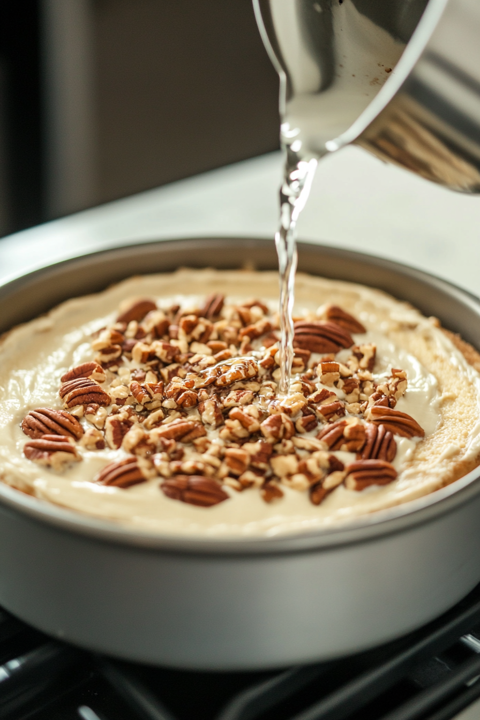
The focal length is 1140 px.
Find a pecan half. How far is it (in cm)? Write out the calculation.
Location: (194, 490)
Opposite edges: (160, 485), (228, 496)
Apparent span = sqrt((228 - 160)^2 + (496 - 485)^2) = 69 px
Actual span ≈ 3.1 cm
Depth = focal length * actual span / apparent span = 1140 * 3.1 / 69 = 51.2 cm
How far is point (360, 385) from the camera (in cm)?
61.2
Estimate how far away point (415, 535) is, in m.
0.462
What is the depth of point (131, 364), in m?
0.636
